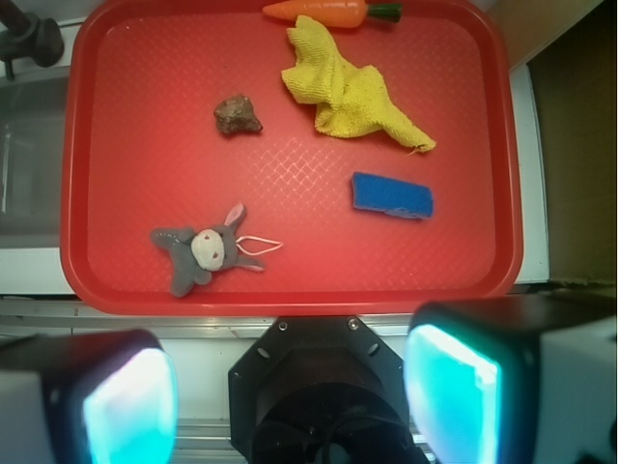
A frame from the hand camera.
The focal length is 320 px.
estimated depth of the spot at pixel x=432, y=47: 30.1 cm
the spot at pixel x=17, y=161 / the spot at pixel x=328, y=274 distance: 32.4 cm
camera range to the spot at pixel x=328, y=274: 28.8 cm
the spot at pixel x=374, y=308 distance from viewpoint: 27.4 cm
